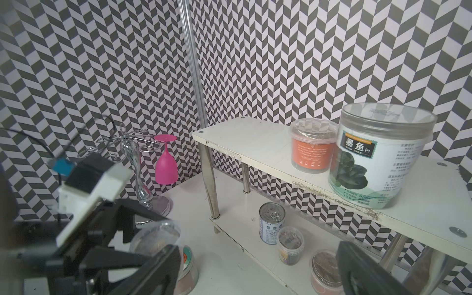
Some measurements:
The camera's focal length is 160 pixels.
Tell me how wide the silver can is.
a. 0.163 meters b. 0.063 meters c. 0.039 meters d. 0.101 meters
b
Of the jar located at (386, 132) and the silver can, which is a longer way from the camera?
a. the silver can b. the jar
a
